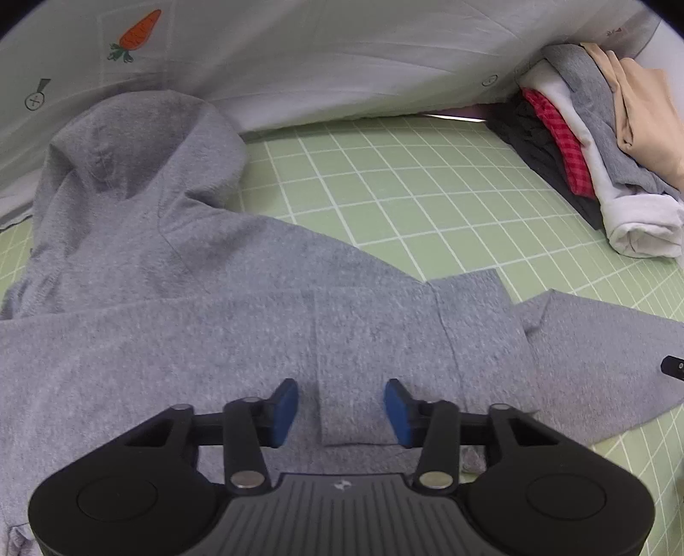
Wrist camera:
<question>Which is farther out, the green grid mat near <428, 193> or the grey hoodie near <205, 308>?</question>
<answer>The green grid mat.</answer>
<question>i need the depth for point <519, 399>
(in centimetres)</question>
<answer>15.5 cm.</answer>
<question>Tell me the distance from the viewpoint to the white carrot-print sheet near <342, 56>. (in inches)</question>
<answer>10.2 in.</answer>
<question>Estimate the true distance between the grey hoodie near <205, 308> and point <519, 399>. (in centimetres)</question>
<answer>19.2 cm.</answer>
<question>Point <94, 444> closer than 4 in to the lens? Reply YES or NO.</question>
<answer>NO.</answer>
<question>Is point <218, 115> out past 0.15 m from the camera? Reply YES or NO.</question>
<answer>YES.</answer>
